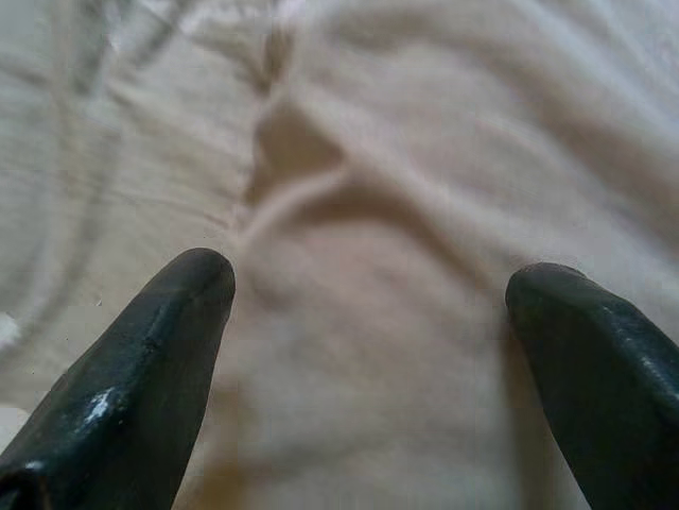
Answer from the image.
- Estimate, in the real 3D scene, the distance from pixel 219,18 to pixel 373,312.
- 20.5cm
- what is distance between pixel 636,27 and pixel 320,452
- 16.1cm
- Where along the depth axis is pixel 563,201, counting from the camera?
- 11.1cm
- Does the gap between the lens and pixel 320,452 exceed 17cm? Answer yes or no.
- no
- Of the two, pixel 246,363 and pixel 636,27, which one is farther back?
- pixel 636,27
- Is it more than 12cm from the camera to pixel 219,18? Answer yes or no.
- yes
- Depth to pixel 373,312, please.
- 10.6cm
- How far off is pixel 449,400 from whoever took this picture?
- 9.8cm
